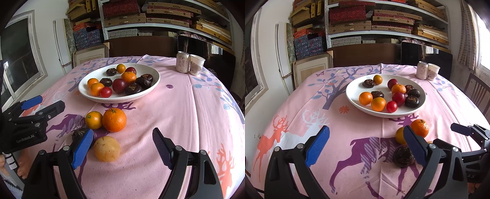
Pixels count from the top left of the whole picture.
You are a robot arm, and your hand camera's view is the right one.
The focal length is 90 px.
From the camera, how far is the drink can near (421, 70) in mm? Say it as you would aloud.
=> Four hundred five millimetres.
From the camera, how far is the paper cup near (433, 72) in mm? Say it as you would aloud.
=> Three hundred eighty-seven millimetres.
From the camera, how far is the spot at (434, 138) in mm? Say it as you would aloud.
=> One hundred sixty-five millimetres.
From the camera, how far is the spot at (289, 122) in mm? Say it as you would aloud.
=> Two hundred seven millimetres.
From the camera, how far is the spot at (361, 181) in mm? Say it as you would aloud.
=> One hundred fourteen millimetres.
